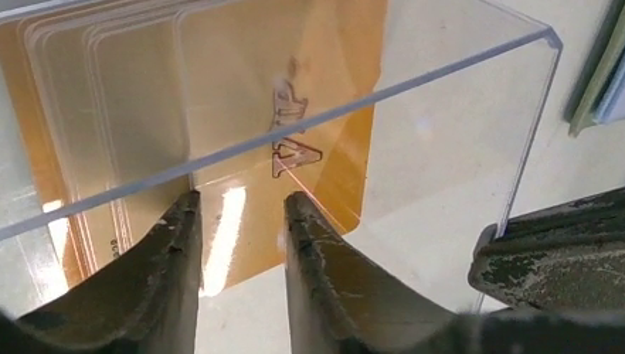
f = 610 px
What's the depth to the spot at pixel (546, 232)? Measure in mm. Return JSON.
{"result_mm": 139}

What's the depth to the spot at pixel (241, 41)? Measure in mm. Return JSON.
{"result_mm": 135}

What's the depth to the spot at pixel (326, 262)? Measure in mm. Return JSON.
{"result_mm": 101}

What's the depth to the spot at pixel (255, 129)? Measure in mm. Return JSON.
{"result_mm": 148}

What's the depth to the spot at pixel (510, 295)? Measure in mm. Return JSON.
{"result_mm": 149}

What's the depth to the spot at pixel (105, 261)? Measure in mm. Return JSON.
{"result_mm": 157}

